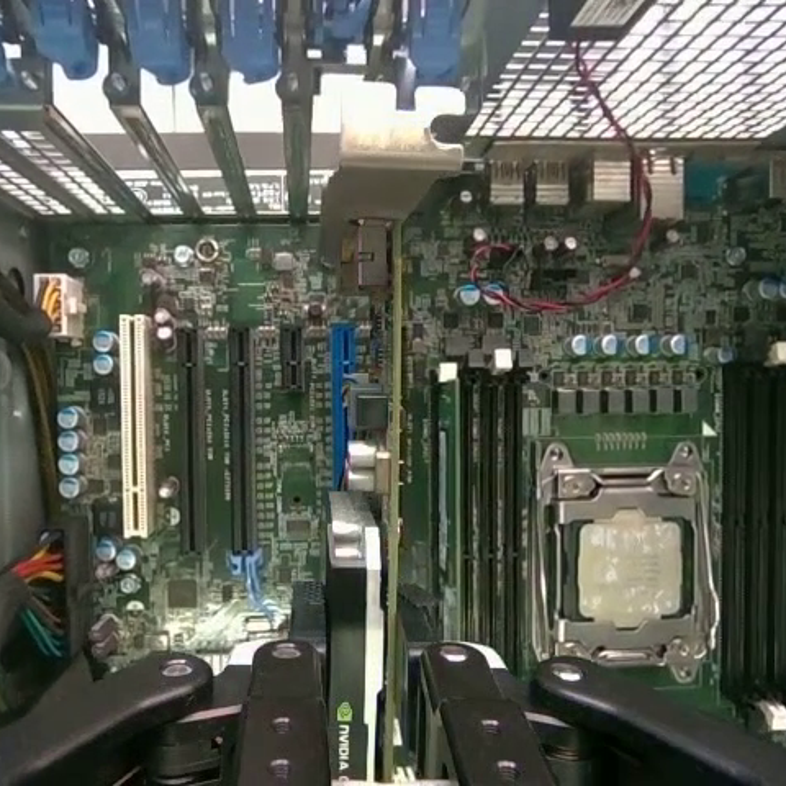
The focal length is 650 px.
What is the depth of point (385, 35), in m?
0.148
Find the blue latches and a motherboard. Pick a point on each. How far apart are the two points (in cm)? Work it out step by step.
Blue latches: pixel (158, 41), depth: about 13.6 cm
Motherboard: pixel (215, 293), depth: about 26.0 cm
Difference in the image plane: about 3.5 cm
Depth difference = 26.0 - 13.6 = 12.4 cm
Straight-line distance = sqrt(difference in the image plane^2 + depth difference^2) = sqrt(3.5^2 + 12.4^2) = 12.9 cm
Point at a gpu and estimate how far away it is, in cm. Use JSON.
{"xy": [357, 573], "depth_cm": 12.8}
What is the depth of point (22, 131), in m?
0.162
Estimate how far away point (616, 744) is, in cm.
9.2
